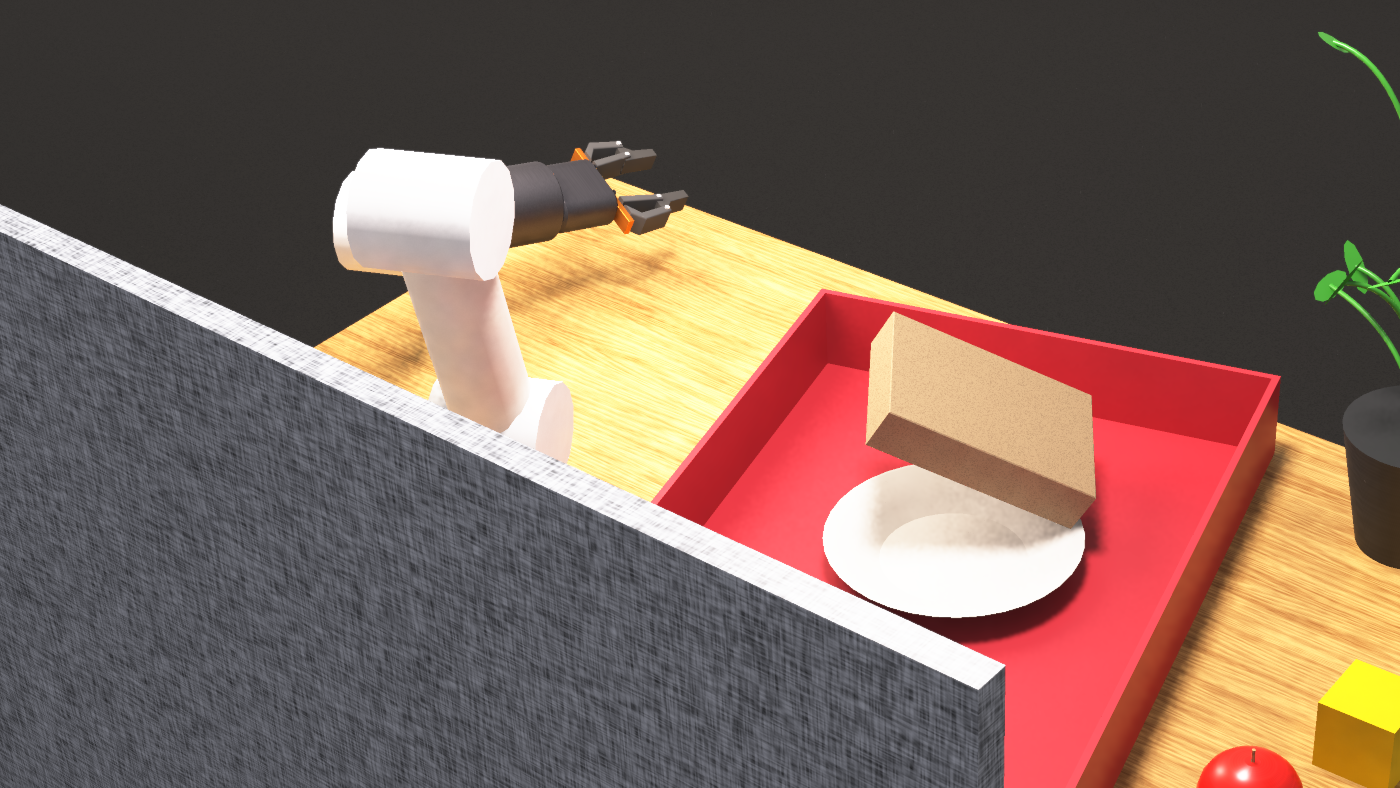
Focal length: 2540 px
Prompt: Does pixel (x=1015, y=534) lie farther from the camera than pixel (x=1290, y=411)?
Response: No

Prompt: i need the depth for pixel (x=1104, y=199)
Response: 3.87 m

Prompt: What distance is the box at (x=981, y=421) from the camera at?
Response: 1.95 m

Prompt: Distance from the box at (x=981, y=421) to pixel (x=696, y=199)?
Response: 2.04 m

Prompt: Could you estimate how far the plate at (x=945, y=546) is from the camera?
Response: 1.99 m

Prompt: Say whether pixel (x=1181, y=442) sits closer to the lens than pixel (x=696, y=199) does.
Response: Yes

